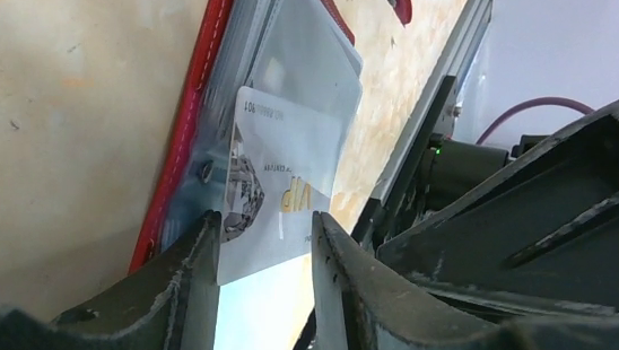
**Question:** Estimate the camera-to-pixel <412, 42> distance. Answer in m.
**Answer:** 0.334

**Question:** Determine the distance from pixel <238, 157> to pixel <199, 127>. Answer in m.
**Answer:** 0.014

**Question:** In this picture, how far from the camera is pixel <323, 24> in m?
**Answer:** 0.169

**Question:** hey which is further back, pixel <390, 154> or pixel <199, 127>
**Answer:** pixel <390, 154>

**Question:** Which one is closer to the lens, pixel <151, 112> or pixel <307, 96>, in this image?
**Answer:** pixel <151, 112>

